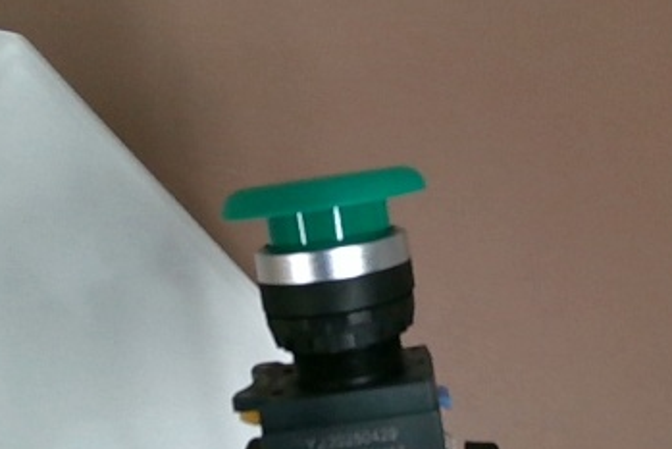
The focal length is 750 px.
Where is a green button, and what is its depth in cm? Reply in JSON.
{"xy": [337, 211], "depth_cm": 13.4}
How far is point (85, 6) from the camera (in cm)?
39.9
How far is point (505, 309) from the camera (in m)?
0.427
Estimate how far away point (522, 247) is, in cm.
43.2
